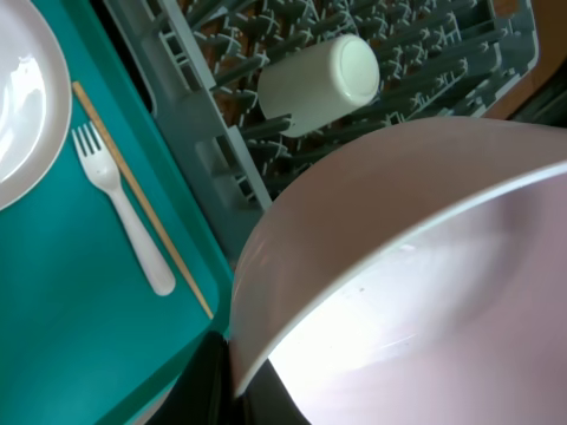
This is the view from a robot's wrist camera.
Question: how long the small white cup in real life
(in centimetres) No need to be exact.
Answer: 10

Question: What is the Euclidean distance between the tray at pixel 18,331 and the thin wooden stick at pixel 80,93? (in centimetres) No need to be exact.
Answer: 19

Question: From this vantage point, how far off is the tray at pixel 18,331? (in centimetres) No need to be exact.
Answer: 29

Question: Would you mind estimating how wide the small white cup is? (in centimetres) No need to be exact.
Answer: 6

